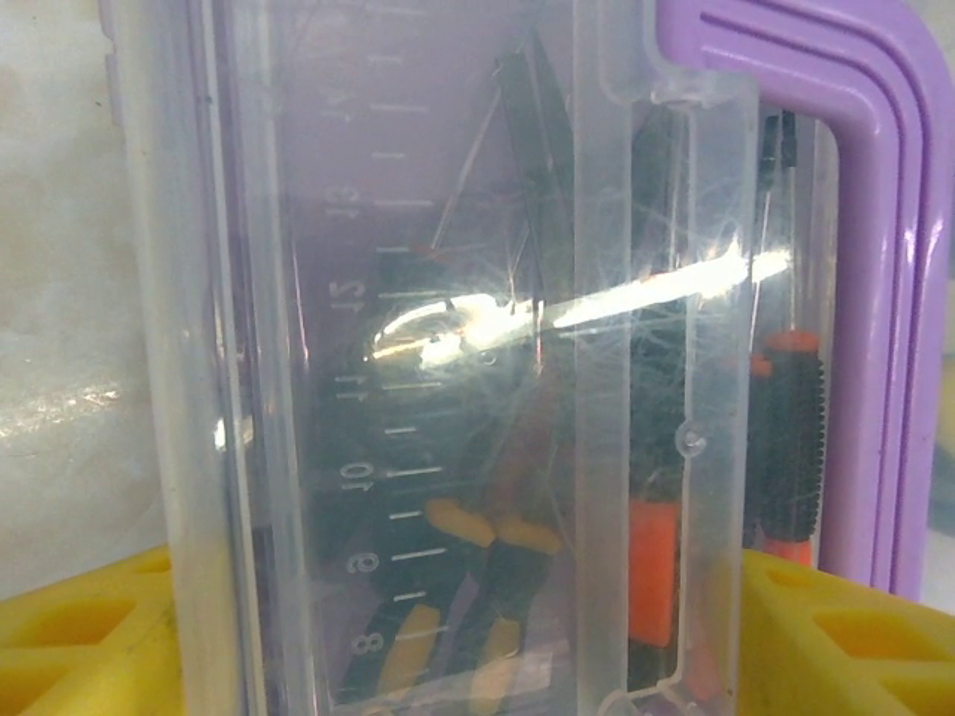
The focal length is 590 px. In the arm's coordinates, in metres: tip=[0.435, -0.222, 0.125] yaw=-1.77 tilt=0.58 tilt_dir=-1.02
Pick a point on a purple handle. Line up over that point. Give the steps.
Purple handle: pixel (881, 224)
Spot straight below the gripper: (472, 577)
Error right in the image ≈ 0.060 m
Error up in the image ≈ 0.056 m
Image right, in the arm's axes = (cos(yaw), sin(yaw)) = (cos(-1.77), sin(-1.77)) = (-0.198, -0.980)
Image up, in the arm's axes = (-sin(yaw), cos(yaw)) = (0.980, -0.198)
Move = error right × image right + error up × image up = 0.060 × (-0.198, -0.980) + 0.056 × (0.980, -0.198) = (0.043, -0.070) m
Goal = tip + move = (0.435, -0.222) + (0.043, -0.070) = (0.478, -0.292) m
Length of the move = √(0.043² + (-0.070)²) = 0.082 m
Lined up before the move (within 0.02 m)? 0.082 ≥ 0.02, so no
